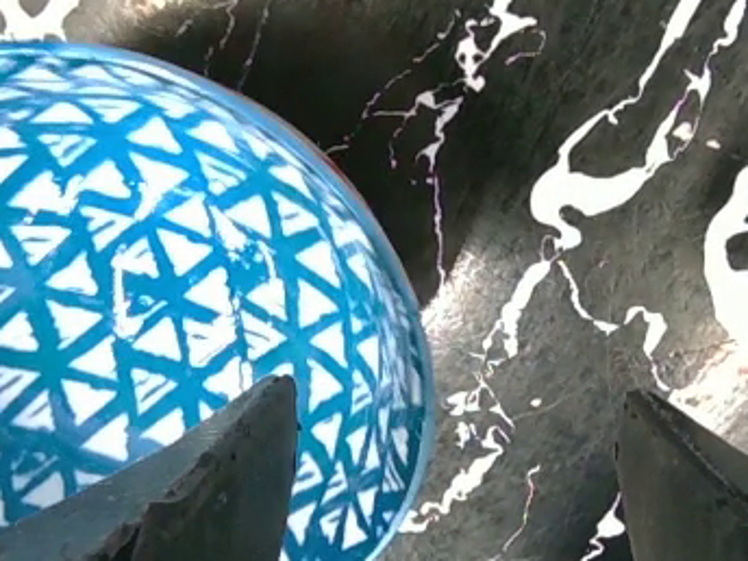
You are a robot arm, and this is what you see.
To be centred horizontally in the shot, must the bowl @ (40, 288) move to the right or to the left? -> Right
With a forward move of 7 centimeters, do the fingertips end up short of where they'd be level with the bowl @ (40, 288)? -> No
